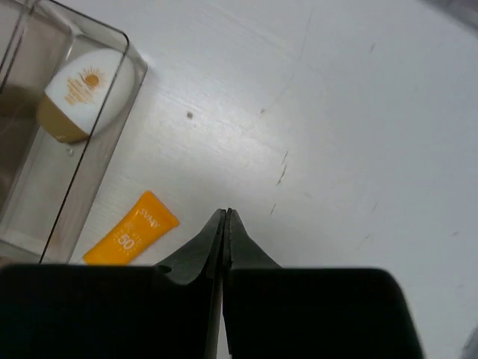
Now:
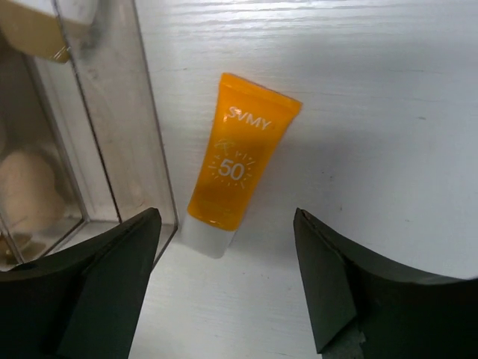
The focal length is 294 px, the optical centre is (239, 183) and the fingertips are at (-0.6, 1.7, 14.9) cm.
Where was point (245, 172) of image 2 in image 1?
[133, 246]
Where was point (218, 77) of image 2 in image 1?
[144, 190]
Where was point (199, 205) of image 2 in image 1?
[93, 256]
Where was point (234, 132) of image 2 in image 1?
[138, 222]
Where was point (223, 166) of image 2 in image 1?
[122, 237]
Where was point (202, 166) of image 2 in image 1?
[109, 232]
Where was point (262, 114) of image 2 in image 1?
[157, 219]
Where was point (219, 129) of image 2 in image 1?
[130, 216]
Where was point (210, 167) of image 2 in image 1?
[114, 235]
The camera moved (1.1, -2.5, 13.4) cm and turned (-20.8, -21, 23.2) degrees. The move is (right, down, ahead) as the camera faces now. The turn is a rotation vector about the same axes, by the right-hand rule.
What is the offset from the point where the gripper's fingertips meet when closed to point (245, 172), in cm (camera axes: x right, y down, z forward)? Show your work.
In image 1: (133, 246)
Lens distortion: small
Corrected for the turn = (133, 246) rotated by (20.8, 21, -23.2) degrees = (254, 152)
Shift in y = 152 - 172 = -20 px
Pixels from centre = 152 - 183 = -31 px
Depth = (focal length * move down - pixels from centre * move ahead) / shift = (294 * (-2.5) - (-31) * 13.4) / (-20) = (-735 - (-415.4)) / (-20) = -319.6 / (-20) = 16.0 cm
Right of the camera = (x - centre x) * depth / focal length = (245 - 239) * 16.0 / 294 = 0.3 cm
Down from the camera = (y - centre y) * depth / focal length = (172 - 183) * 16.0 / 294 = -0.6 cm
From the fingertips = (right, down, depth) - fingertips = (0.3, -0.6, 16.0) - (-0.6, 1.7, 14.9) = (0.9, -2.3, 1.1) cm
Would the fingertips close on that exact spot? no
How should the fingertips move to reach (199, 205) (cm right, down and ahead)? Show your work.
In image 1: (93, 256)
Lens distortion: small
Corrected for the turn = (93, 256) rotated by (20.8, 21, -23.2) degrees = (227, 172)
Shift in y = 172 - 205 = -33 px
Pixels from centre = 172 - 183 = -11 px
Depth = (focal length * move down - pixels from centre * move ahead) / shift = (294 * (-2.5) - (-11) * 13.4) / (-33) = (-735 - (-147.4)) / (-33) = -587.6 / (-33) = 17.8 cm
Right of the camera = (x - centre x) * depth / focal length = (199 - 239) * 17.8 / 294 = -2.4 cm
Down from the camera = (y - centre y) * depth / focal length = (205 - 183) * 17.8 / 294 = 1.3 cm
From the fingertips = (right, down, depth) - fingertips = (-2.4, 1.3, 17.8) - (-0.6, 1.7, 14.9) = (-1.8, -0.4, 2.9) cm
Would the fingertips close on that exact spot? no
